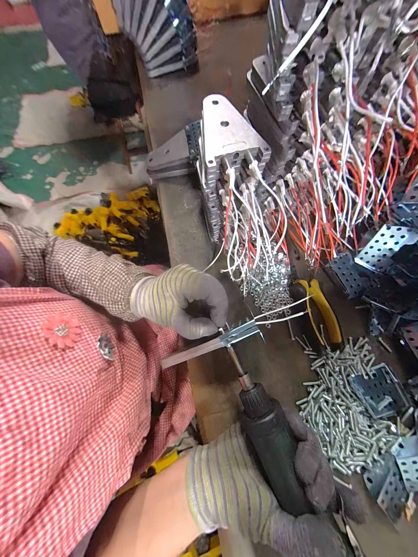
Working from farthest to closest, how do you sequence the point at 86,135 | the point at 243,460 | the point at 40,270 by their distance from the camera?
1. the point at 86,135
2. the point at 40,270
3. the point at 243,460

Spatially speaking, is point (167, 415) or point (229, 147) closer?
point (229, 147)

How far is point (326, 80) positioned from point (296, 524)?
360 mm

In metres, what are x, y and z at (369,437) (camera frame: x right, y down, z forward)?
(0.188, 0.186, 0.211)

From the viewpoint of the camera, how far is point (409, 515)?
0.197 meters

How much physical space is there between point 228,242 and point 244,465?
0.267 metres

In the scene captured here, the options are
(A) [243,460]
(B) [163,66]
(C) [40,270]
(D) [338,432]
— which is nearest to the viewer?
(A) [243,460]

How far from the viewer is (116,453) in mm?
184

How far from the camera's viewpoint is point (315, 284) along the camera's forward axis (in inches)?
10.37

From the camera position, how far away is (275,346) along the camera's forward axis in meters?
0.259

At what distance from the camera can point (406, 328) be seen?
0.234 metres

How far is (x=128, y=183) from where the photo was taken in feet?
4.533

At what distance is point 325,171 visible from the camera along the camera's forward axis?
0.802 ft

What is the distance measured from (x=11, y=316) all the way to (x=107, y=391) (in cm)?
12.7

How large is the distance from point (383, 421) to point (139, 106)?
1.684 m

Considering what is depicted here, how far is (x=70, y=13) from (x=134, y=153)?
0.731 metres

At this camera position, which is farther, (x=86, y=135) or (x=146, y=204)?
(x=86, y=135)

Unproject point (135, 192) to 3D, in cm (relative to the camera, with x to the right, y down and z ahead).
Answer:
(-46.6, -55.1, 114.8)

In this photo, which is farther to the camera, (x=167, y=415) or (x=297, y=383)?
(x=167, y=415)

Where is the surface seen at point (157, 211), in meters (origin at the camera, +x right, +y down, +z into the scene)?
(-0.324, -0.422, 1.129)

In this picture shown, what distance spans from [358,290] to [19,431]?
15.71 inches

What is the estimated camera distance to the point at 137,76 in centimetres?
87.3

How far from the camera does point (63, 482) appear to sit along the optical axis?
5.92 inches
